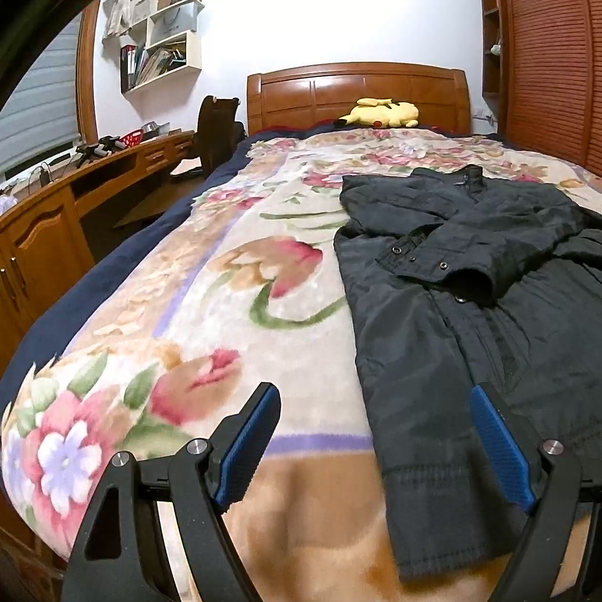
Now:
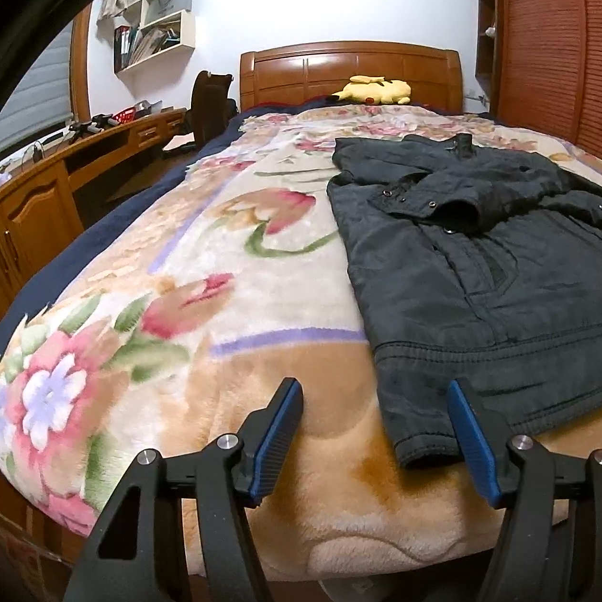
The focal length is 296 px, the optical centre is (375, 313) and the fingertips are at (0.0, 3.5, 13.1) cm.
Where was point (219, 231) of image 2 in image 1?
[223, 290]
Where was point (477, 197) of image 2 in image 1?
[491, 264]
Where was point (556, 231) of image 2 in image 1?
[571, 291]
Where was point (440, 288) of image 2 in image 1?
[449, 388]
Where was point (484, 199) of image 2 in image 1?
[498, 264]
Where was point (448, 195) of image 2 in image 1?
[460, 256]
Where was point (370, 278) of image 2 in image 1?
[379, 375]
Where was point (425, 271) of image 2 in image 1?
[435, 368]
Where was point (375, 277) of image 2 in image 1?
[384, 373]
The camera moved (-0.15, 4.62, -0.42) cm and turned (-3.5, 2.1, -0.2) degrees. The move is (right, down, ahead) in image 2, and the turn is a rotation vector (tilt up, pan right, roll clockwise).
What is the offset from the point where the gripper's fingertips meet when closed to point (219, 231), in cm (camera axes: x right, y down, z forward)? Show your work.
Same point in image 1: (223, 290)
Lens distortion: too large to triangulate
Depth by eye ≈ 27.2 cm
Right of the camera ≈ -16.5 cm
Down from the camera ≈ -8.6 cm
From the fingertips = (right, down, depth) - fingertips = (-16.5, -8.6, 27.2) - (0.0, 3.5, 13.1) = (-16.5, -12.1, 14.1) cm
Is that point where the fingertips would close? no
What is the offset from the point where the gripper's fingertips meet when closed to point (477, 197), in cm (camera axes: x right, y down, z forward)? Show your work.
Same point in image 1: (491, 264)
Lens distortion: too large to triangulate
Depth by eye ≈ 24.5 cm
Right of the camera ≈ 9.3 cm
Down from the camera ≈ -10.6 cm
From the fingertips = (right, down, depth) - fingertips = (9.3, -10.6, 24.5) - (0.0, 3.5, 13.1) = (9.3, -14.1, 11.4) cm
Is that point where the fingertips would close? no
